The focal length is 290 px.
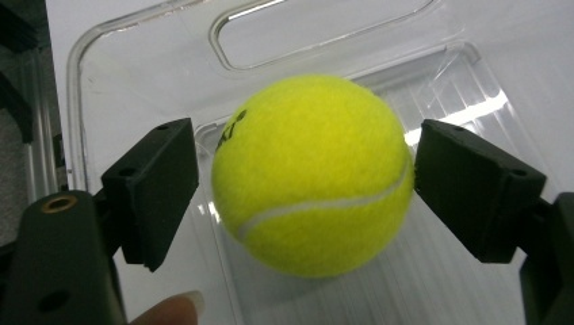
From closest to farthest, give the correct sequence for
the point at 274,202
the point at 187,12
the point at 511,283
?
the point at 274,202 < the point at 511,283 < the point at 187,12

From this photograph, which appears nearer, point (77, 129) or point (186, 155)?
point (186, 155)

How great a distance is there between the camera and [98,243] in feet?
0.192

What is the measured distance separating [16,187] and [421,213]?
3.996 feet

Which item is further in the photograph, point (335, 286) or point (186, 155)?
point (335, 286)

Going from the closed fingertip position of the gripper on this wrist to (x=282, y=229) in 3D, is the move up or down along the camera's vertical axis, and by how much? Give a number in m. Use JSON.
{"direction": "down", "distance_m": 0.023}

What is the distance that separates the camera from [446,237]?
12.5 cm

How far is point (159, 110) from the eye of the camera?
0.525 ft

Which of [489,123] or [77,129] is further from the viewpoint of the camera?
[77,129]

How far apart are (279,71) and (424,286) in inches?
4.76

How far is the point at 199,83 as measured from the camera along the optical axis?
0.159m

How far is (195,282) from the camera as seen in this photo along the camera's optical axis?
0.134 metres

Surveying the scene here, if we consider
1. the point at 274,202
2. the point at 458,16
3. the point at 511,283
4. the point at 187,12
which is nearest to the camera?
the point at 274,202

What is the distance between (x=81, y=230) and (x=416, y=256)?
0.120 m

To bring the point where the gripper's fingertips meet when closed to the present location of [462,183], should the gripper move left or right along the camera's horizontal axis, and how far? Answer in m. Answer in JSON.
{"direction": "right", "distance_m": 0.045}

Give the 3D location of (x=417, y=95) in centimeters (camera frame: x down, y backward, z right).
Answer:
(-3.3, -14.2, 6.3)

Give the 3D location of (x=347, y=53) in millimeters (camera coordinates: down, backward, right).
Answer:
(-56, -151, 31)

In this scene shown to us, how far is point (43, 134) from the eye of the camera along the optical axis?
102.4cm

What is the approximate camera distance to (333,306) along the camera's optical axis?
12.4cm

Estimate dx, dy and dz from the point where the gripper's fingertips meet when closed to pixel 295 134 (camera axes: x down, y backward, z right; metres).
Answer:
(-0.003, 0.027, -0.002)

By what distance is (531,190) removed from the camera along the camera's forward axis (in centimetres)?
6.9

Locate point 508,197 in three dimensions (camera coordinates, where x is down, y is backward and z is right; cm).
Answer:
(0.8, -7.1, 5.4)

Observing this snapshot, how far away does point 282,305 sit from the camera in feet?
0.416

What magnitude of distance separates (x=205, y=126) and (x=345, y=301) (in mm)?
106

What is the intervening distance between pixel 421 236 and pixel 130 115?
161 millimetres

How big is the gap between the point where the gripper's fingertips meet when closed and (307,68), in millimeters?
62
